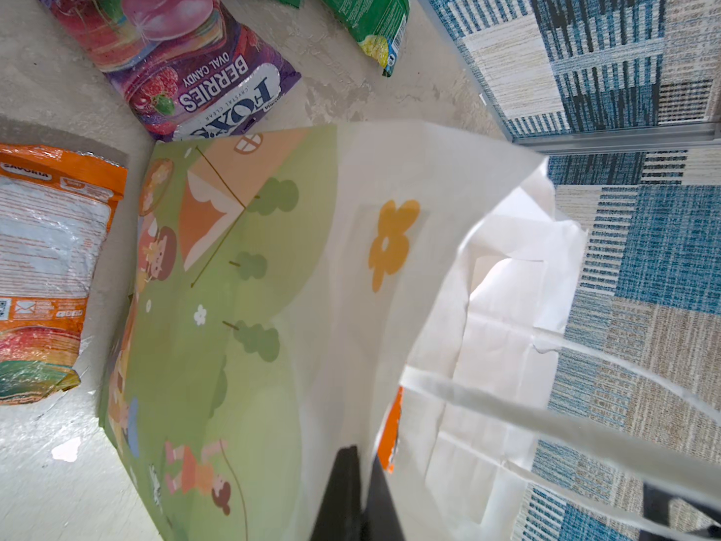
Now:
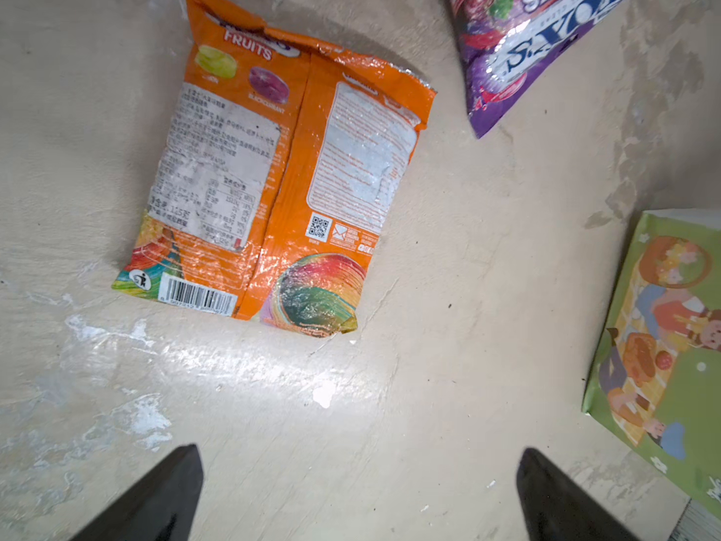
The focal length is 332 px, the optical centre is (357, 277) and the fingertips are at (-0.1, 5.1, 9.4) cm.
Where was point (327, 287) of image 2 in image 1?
[24, 358]
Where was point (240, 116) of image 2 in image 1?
out of view
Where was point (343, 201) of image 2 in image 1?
[22, 279]
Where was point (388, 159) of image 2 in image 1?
[75, 233]
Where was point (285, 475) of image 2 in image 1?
out of view
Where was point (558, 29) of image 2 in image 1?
[225, 121]
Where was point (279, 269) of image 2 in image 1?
out of view
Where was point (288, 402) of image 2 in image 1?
[19, 471]
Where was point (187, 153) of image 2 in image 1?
out of view
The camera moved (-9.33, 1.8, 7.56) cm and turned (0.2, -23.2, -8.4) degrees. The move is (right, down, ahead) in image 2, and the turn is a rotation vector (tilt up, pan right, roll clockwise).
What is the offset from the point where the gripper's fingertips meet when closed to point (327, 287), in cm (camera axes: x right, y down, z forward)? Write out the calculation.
Same point in image 1: (24, 358)
Lens distortion: small
Without the rotation = (24, 358) rotated by (-0.2, 23.2, 8.4) degrees = (218, 310)
Parallax in x = 218 - 327 = -109 px
Pixels from centre = 218 - 357 = -139 px
Depth = (focal length * move right - pixels from centre * move ahead) / parallax = (332 * (-9.33) - (-139) * 7.56) / (-109) = (-3097.56 - (-1050.84)) / (-109) = -2046.72 / (-109) = 18.8 cm
Right of the camera = (x - centre x) * depth / focal length = (327 - 357) * 18.8 / 332 = -1.7 cm
Down from the camera = (y - centre y) * depth / focal length = (287 - 277) * 18.8 / 332 = 0.6 cm
From the fingertips = (right, down, depth) - fingertips = (-1.7, 0.6, 18.8) - (-0.1, 5.1, 9.4) = (-1.6, -4.5, 9.4) cm
If I closed now, would that point be between the fingertips? no
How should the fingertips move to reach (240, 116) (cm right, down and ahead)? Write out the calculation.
Same point in image 1: out of view, so can't triangulate
Estimated depth ≈ 14.9 cm
Right of the camera ≈ -5.2 cm
Down from the camera ≈ -6.8 cm
From the fingertips = (right, down, depth) - fingertips = (-5.2, -6.8, 14.9) - (-0.1, 5.1, 9.4) = (-5.1, -11.9, 5.5) cm
If I closed now, would that point be between the fingertips? no
